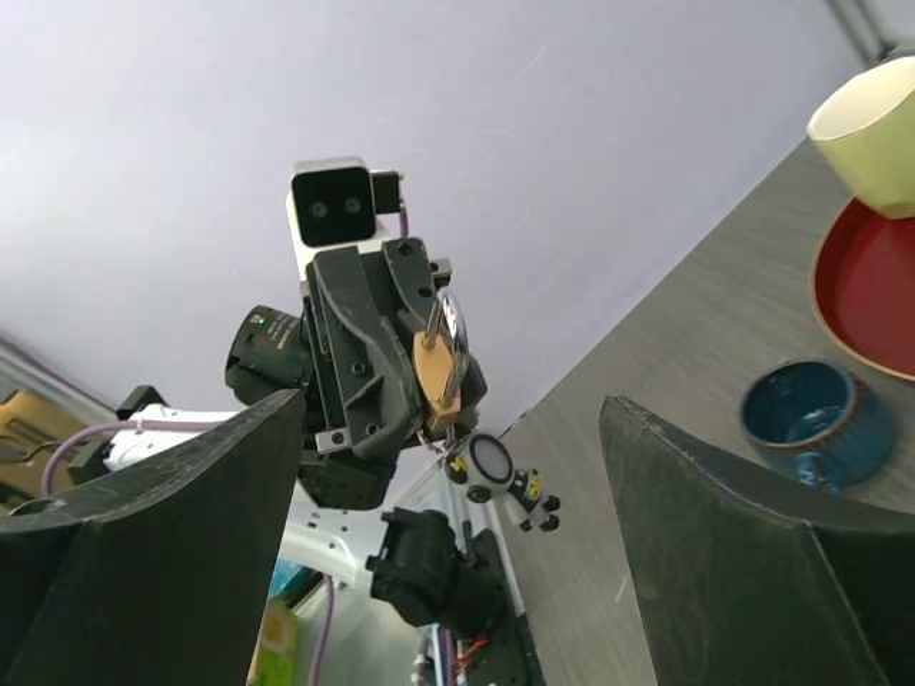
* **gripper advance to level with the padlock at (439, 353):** 5 cm
